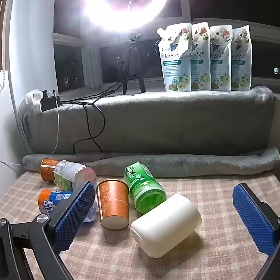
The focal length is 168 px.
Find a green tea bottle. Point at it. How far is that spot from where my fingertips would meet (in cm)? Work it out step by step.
Where the fingertips would meet: at (164, 182), depth ≈ 12.9 cm
Green tea bottle: at (145, 191), depth ≈ 28.8 cm
Forward = object depth - fingertip depth = 28.8 - 12.9 = 15.9 cm
Right of the fingertips ≈ -3.2 cm
Down from the fingertips ≈ 6.2 cm
Total distance = sqrt(forward^2 + right^2 + down^2) = sqrt(15.9^2 + (-3.2)^2 + 6.2^2) = 17.4 cm
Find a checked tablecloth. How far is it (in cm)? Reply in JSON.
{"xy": [188, 277], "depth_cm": 17.5}
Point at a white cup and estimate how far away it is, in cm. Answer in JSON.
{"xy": [167, 225], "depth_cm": 21.2}
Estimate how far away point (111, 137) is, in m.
0.446
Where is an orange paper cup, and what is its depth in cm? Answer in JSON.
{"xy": [112, 206], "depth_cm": 26.3}
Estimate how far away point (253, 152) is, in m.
0.416
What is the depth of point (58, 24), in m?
0.670
